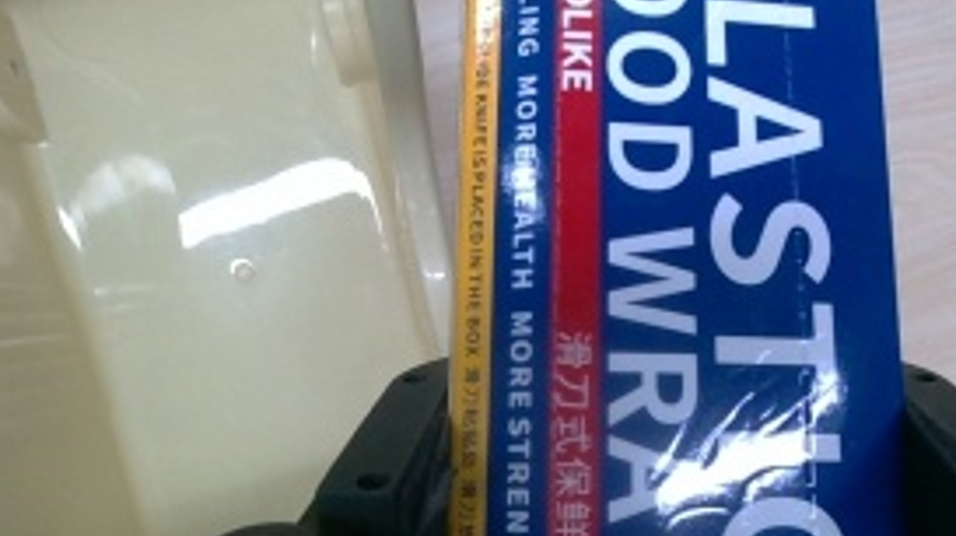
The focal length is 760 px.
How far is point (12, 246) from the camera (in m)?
0.288
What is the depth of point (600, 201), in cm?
9.4
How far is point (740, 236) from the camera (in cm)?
9.4
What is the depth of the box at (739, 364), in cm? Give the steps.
True size ≈ 5.4 cm
Opposite edges: (449, 364), (898, 364)
Size in the image = 898 - 449 = 449 px
Depth = focal length × true size / size in the image = 760 × 5.4 / 449 = 9.1 cm
